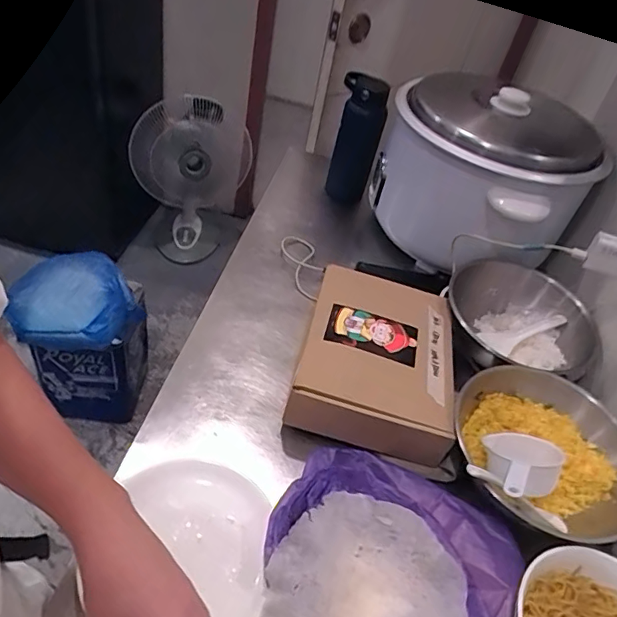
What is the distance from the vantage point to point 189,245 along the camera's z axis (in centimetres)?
200.4

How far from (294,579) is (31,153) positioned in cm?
186.4

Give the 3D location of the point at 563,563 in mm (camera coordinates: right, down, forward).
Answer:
(270, 270, 538)

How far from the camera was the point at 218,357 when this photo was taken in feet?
2.37

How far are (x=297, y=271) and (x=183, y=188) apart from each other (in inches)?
45.20

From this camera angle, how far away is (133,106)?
1.76 m

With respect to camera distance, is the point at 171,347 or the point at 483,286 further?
the point at 171,347

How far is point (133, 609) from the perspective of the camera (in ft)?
1.15

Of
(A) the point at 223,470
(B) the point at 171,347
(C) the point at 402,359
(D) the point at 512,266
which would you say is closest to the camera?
(A) the point at 223,470

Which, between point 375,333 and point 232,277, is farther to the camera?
point 232,277

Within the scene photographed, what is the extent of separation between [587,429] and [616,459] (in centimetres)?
4.9

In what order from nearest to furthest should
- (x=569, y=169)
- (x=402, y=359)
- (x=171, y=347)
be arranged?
1. (x=402, y=359)
2. (x=569, y=169)
3. (x=171, y=347)

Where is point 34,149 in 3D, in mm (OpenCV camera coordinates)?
(-985, -570, 1826)

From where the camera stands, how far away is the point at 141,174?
1.77 metres

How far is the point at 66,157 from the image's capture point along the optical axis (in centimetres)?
180.8

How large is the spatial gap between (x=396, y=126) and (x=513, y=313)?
388 mm

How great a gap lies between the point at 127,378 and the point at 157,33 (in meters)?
1.19

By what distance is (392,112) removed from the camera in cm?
91.6

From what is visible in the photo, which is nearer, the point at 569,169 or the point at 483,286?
the point at 569,169

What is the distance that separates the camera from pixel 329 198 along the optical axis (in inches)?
43.34

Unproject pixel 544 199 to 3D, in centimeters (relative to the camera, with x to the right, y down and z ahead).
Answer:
(35.9, -16.6, 77.4)

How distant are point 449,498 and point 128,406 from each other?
42.50 inches

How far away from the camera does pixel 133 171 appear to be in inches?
69.44
